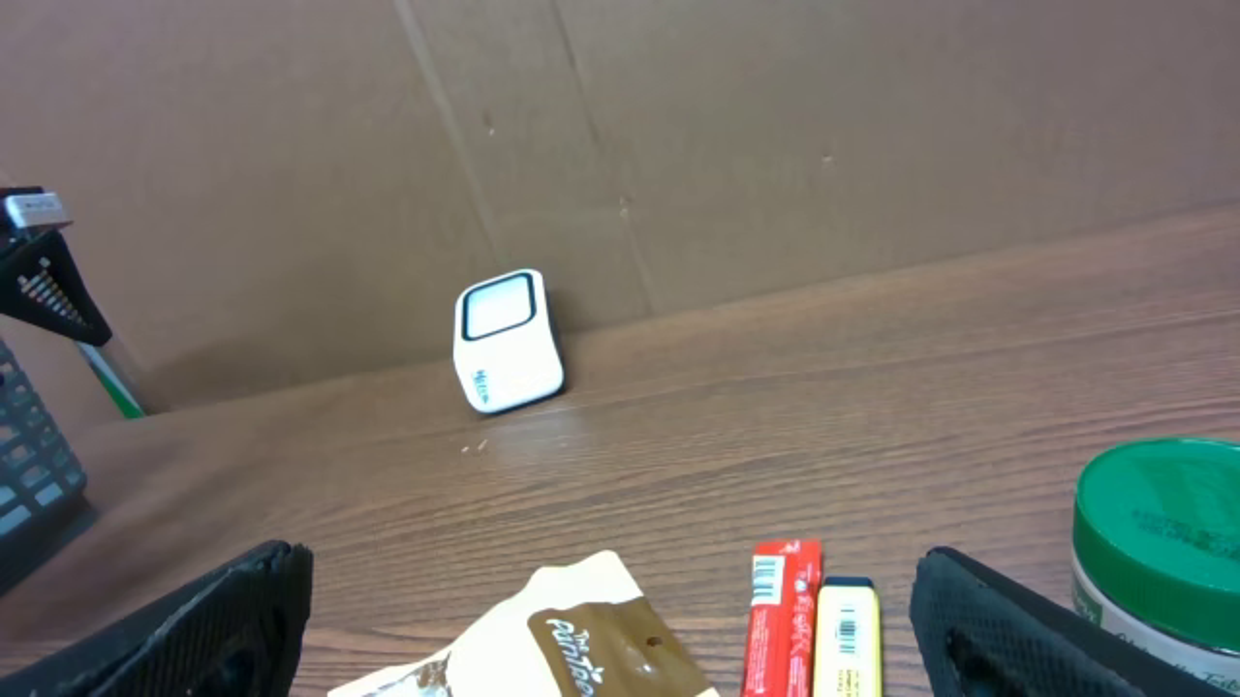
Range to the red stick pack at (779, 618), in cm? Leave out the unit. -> 27.7
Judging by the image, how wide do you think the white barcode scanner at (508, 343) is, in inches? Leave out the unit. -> 3.6
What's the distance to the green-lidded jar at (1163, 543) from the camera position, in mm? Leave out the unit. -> 175
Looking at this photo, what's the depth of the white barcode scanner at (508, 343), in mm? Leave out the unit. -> 538
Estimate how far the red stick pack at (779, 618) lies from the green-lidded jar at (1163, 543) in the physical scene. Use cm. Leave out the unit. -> 14.6
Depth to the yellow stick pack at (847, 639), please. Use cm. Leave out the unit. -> 25.5
